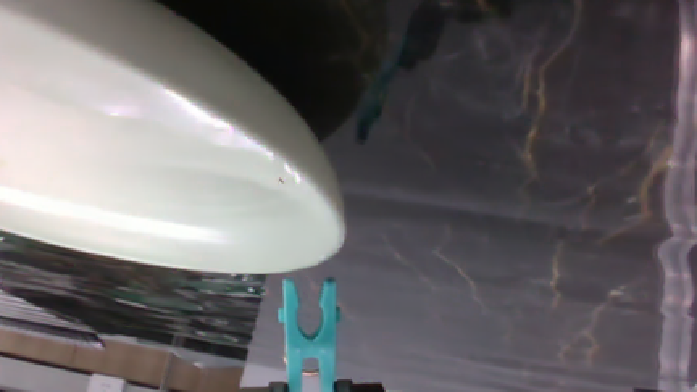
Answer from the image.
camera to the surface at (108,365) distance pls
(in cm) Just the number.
237.5
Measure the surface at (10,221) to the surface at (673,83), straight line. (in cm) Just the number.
24.4
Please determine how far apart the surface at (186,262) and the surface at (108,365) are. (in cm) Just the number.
227.5
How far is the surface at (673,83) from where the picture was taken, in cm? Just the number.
15.9
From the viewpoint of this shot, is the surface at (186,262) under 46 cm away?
yes
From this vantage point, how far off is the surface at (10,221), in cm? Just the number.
28.7
